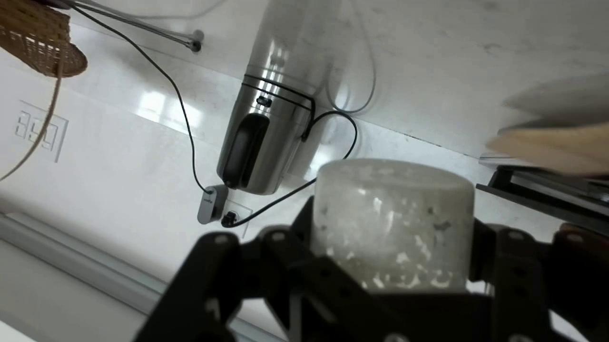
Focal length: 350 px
Seen from the camera, the cup seen at [395, 213] lies at a depth of 0.117 meters.
In the depth comparison of the surface at [393, 52] and the surface at [201, 96], the closer one is the surface at [393, 52].
Relative to the camera, the surface at [96, 18] sits at a depth of 0.476 meters.
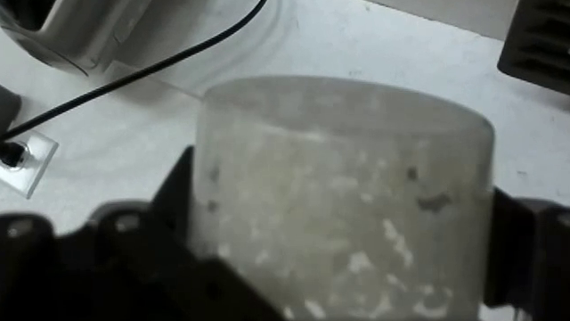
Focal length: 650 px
Seen from the camera, the translucent cup seen at [345, 170] lies at a depth of 0.120 meters.
In the depth comparison of the surface at [261, 225] and the surface at [88, 134], the closer one is the surface at [261, 225].
Relative to the camera, the surface at [365, 163] sits at a depth of 0.120 meters.
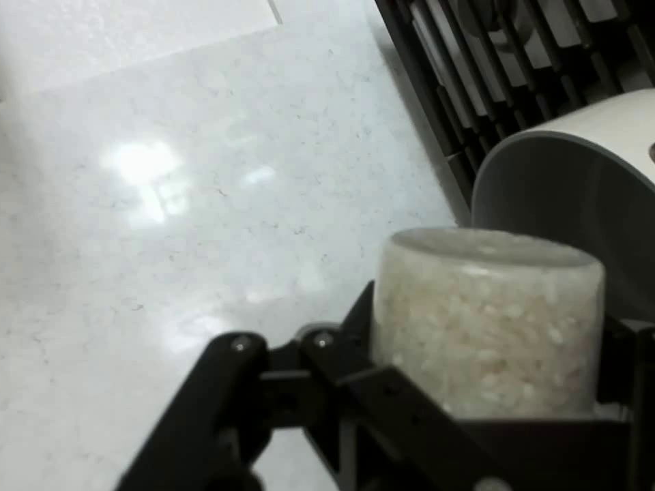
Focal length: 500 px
Seen from the camera, the surface at [353, 114] lies at a depth of 0.642 meters.
In the depth comparison of the surface at [256, 135] and the surface at [457, 452], the closer one is the surface at [457, 452].
Relative to the camera, the surface at [157, 406] sits at a depth of 0.557 meters.
